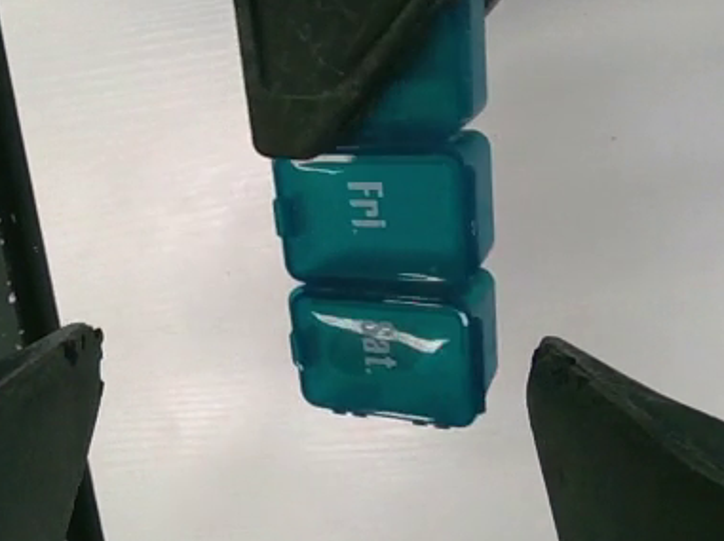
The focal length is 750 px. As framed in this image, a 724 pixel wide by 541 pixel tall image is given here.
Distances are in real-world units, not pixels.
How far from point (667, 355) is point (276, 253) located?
177mm

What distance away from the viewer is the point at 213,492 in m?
0.35

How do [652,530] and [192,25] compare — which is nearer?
[652,530]

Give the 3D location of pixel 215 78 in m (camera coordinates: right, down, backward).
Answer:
(-0.064, -0.084, -0.320)

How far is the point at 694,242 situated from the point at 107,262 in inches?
10.17

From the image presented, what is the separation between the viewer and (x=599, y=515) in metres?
0.11

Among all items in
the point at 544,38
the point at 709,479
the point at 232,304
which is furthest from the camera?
the point at 232,304

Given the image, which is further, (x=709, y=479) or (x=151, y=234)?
(x=151, y=234)

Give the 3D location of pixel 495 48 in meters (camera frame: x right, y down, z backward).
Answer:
(0.056, -0.093, -0.314)

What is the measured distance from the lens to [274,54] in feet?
0.41

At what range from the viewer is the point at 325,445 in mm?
344

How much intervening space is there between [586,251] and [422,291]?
0.675 feet

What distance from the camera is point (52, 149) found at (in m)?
0.33

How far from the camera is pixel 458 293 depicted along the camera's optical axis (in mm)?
137

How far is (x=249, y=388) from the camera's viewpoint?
341mm

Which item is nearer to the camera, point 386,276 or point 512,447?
point 386,276

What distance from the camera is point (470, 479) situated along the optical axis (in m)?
0.34

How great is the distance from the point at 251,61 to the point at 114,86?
0.721 ft

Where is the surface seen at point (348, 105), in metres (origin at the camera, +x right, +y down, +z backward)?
(-0.002, -0.028, -0.124)

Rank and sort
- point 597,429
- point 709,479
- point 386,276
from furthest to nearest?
point 386,276, point 597,429, point 709,479

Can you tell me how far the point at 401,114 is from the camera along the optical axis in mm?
128

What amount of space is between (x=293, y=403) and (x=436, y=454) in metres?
0.07

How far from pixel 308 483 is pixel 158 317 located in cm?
10.3
